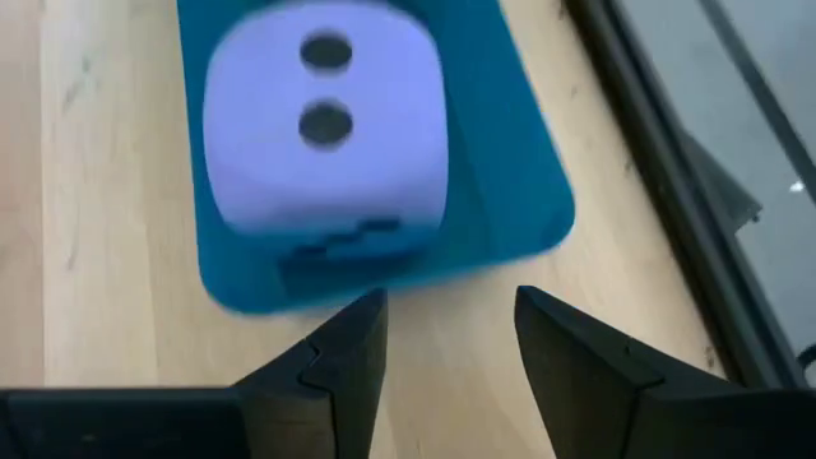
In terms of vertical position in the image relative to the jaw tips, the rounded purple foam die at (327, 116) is further up.
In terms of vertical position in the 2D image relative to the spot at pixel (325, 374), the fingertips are further up.
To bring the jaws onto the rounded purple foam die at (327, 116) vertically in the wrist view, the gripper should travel 4.5 centimeters up.
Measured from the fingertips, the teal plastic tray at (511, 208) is 8.6 centimeters away.
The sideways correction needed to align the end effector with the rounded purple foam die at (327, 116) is 3.6 centimeters left.
